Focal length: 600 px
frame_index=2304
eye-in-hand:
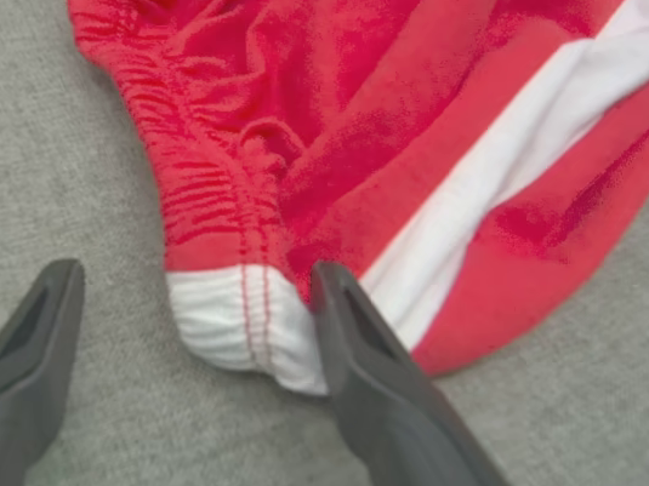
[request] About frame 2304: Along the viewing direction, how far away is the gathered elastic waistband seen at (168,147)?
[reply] 11.8 centimeters
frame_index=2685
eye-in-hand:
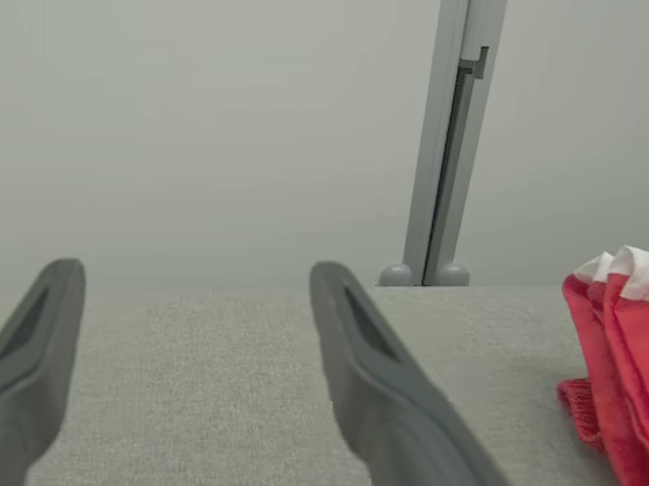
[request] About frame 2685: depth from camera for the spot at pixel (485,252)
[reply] 79.9 centimeters
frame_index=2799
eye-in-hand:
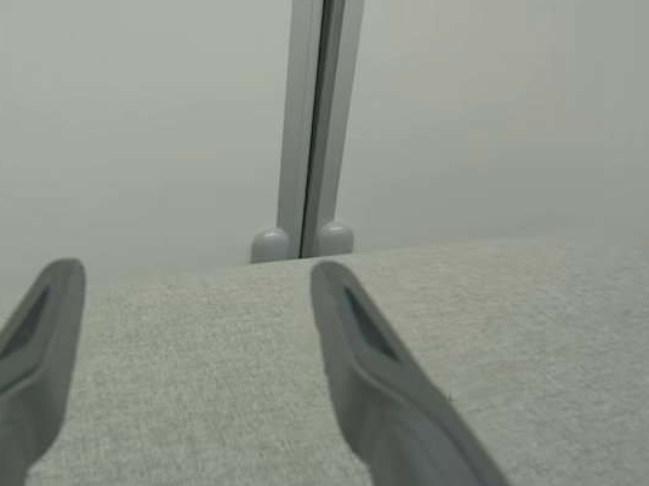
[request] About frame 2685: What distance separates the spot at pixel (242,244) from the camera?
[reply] 73.5 centimeters
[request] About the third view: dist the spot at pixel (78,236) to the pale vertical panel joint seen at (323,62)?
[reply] 28.7 centimeters
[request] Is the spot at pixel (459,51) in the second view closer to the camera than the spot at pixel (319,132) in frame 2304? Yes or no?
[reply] no
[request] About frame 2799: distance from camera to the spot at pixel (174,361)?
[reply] 21.8 centimeters
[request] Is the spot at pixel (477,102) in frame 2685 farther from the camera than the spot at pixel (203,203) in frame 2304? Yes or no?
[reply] yes
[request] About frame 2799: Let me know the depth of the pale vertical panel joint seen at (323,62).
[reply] 57.4 centimeters
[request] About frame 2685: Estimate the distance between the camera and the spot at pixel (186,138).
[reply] 66.8 centimeters
